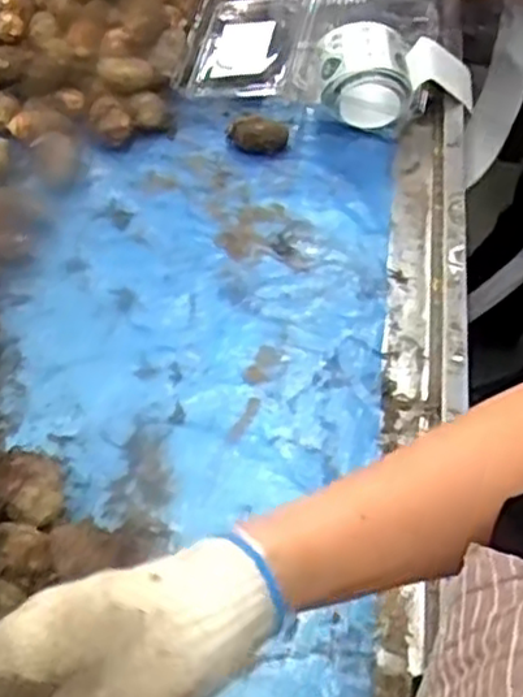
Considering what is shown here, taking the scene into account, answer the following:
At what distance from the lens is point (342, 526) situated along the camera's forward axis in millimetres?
376

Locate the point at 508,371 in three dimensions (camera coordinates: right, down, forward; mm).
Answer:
(445, 38, 1508)

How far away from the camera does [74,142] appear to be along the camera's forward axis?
2.469 feet

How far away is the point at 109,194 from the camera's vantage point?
0.754 m

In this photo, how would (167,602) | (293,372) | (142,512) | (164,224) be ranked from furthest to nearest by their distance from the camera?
(164,224)
(293,372)
(142,512)
(167,602)

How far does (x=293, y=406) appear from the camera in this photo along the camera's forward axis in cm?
65.7

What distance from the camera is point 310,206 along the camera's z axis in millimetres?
760

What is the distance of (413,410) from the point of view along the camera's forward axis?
652mm

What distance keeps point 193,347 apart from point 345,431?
141mm

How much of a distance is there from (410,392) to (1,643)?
0.414m

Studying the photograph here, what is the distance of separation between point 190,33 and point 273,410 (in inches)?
17.16

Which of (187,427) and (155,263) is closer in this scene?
(187,427)

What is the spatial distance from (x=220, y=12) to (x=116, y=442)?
504 mm

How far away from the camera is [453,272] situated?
2.260 feet

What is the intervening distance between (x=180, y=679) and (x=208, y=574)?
0.041m

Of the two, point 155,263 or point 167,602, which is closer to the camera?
point 167,602

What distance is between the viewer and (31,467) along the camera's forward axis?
58.7 centimetres

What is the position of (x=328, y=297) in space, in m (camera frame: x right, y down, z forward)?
(0.057, -0.045, 0.708)

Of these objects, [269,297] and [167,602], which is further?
[269,297]

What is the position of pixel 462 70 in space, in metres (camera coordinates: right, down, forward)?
(0.206, -0.286, 0.826)

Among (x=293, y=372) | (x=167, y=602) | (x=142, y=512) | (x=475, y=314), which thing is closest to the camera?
(x=167, y=602)

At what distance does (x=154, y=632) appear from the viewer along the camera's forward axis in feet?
1.038

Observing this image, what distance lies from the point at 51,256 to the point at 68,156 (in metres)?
0.104
